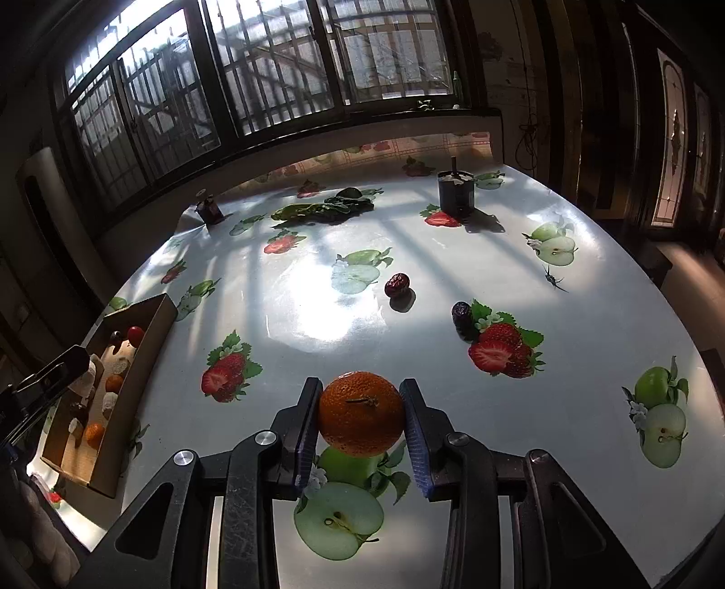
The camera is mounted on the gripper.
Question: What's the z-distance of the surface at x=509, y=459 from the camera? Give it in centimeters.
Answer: 7.0

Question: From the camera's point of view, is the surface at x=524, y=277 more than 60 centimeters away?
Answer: No

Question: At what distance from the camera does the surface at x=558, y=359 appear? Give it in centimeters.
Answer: 18.7

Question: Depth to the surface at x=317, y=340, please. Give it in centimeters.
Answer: 26.4

